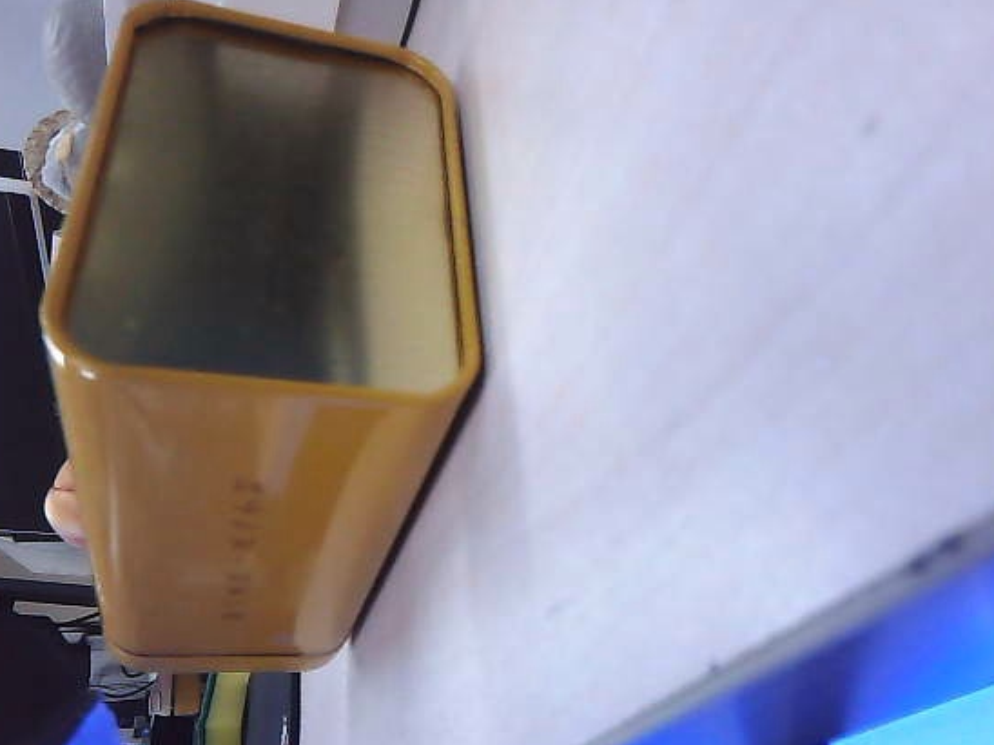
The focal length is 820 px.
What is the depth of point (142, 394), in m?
0.110
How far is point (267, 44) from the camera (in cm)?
15.2
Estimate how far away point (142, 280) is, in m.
0.115
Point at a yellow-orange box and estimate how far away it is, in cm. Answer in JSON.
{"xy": [263, 328], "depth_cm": 11.8}
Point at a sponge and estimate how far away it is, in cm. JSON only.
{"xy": [224, 740], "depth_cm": 63.7}
